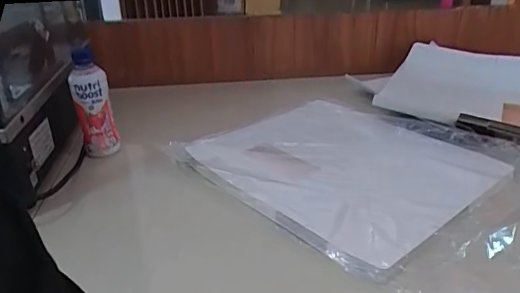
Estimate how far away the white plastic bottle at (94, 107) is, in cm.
76.1
